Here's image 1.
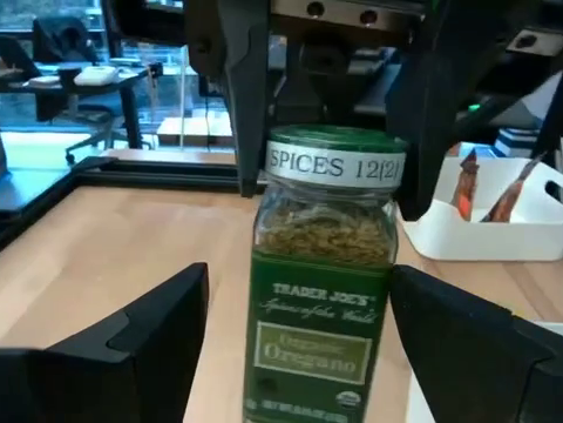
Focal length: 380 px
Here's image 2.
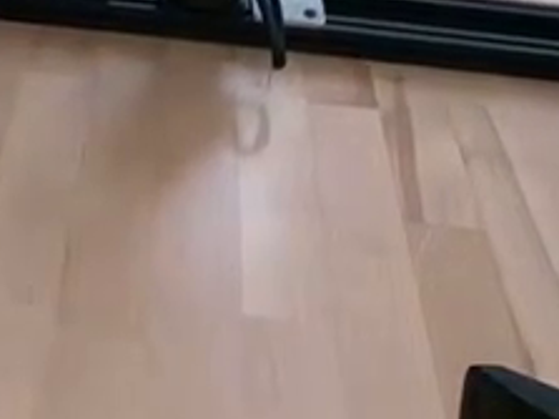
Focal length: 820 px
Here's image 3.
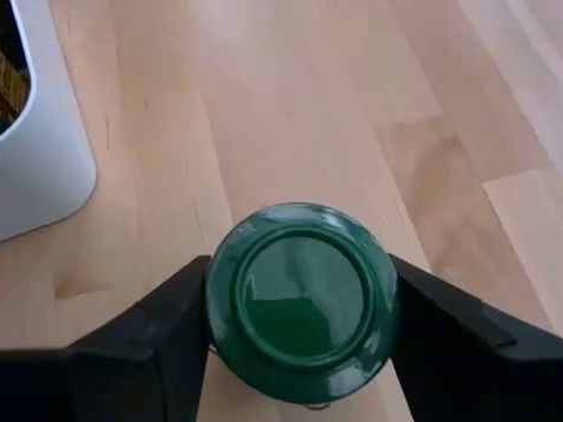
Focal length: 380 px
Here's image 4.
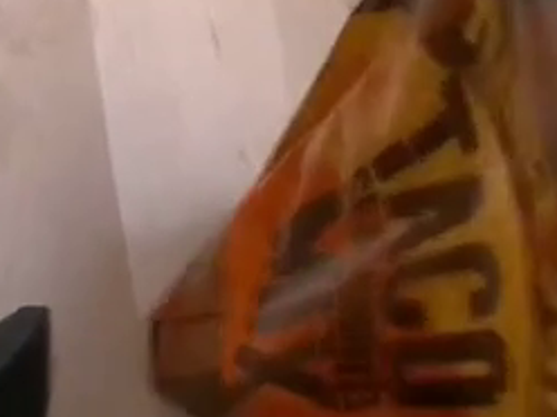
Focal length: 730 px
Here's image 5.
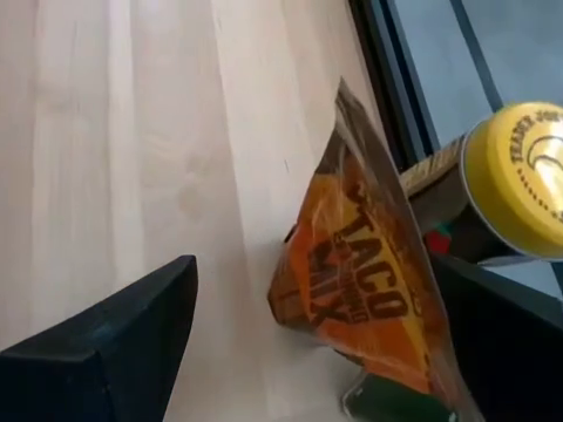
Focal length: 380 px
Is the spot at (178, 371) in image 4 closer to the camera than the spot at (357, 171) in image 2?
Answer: yes
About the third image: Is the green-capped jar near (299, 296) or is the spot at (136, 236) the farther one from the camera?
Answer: the spot at (136, 236)
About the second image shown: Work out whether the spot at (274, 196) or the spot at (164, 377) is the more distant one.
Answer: the spot at (274, 196)
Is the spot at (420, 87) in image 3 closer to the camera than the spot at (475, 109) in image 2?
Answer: yes
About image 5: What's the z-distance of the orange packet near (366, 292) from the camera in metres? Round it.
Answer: 0.11 metres
